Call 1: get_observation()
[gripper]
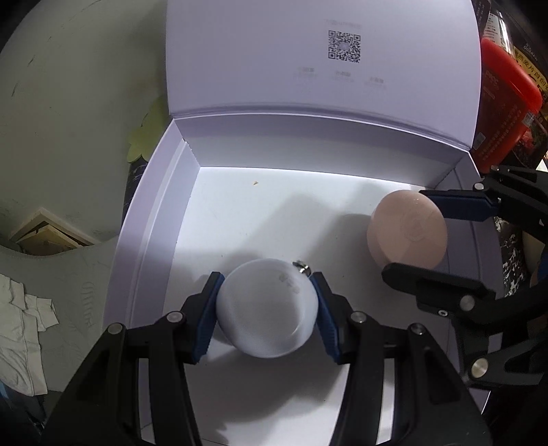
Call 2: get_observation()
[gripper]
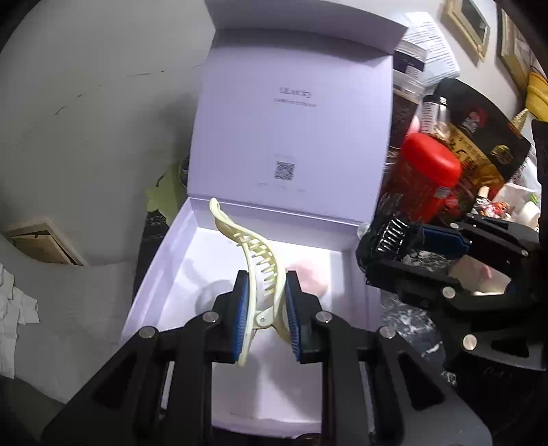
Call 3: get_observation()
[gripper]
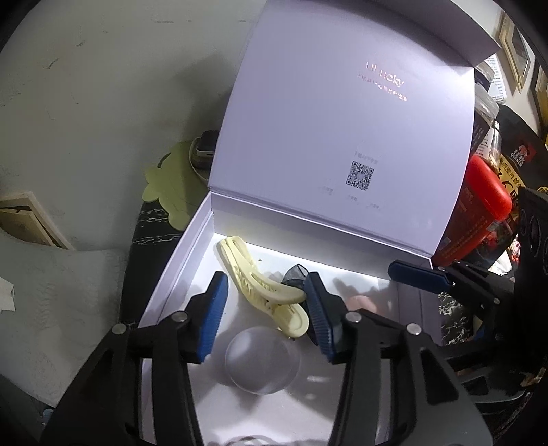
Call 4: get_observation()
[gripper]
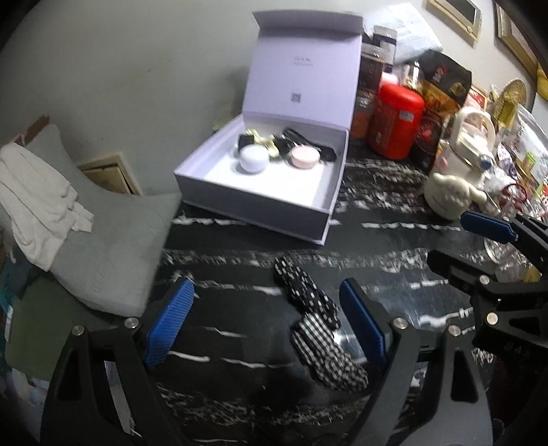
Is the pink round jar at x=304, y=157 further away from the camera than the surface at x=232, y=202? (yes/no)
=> yes
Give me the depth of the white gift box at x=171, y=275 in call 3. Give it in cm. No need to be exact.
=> 13 centimetres
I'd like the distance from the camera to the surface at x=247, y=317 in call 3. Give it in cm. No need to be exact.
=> 16 centimetres
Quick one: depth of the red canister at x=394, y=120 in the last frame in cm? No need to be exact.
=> 33 centimetres
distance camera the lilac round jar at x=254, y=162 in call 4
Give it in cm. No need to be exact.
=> 34 centimetres
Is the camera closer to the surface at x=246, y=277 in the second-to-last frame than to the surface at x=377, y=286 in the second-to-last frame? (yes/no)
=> yes
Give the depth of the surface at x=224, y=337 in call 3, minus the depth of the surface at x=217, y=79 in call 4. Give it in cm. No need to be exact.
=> -34 centimetres
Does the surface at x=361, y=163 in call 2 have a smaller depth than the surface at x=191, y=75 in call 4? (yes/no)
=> yes
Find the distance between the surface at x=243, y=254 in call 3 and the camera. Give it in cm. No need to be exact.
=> 19 centimetres
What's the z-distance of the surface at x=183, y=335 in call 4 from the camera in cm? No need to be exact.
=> 20 centimetres
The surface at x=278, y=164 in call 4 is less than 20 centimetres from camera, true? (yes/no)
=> no
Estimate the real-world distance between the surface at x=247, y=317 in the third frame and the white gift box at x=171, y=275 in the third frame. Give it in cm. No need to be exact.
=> 7 centimetres
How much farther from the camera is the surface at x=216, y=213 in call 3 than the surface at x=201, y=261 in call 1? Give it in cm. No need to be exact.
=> 4 centimetres
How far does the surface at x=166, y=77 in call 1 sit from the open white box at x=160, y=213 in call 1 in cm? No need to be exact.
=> 9 centimetres
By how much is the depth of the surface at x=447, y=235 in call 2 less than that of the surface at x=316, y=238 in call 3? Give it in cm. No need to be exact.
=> 8 centimetres
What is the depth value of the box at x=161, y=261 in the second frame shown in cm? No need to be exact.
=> 20 centimetres
